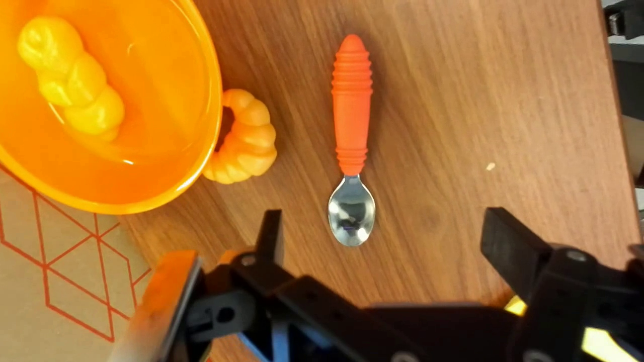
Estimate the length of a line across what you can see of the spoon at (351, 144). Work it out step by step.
Actual span ~ 14.5 cm
Edges: (351, 34), (351, 246)
Span in pixels = 246 - 34 = 212 px
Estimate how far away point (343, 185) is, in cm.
25.5
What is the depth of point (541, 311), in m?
0.082
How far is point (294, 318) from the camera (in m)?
0.088
